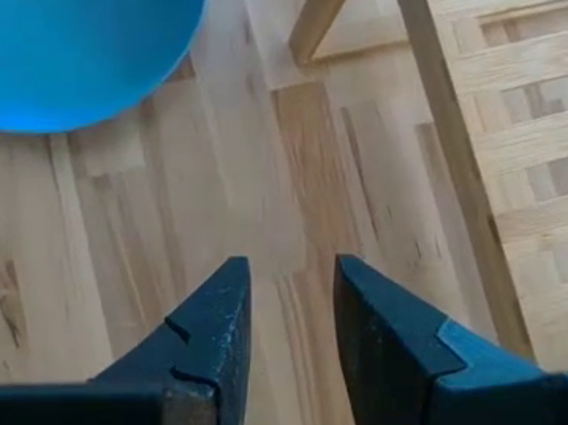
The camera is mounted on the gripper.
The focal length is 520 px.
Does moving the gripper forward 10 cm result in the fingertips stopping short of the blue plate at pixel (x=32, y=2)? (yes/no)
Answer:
yes
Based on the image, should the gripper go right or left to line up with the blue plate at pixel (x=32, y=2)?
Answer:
left
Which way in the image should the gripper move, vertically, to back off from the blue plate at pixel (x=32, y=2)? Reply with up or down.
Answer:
down
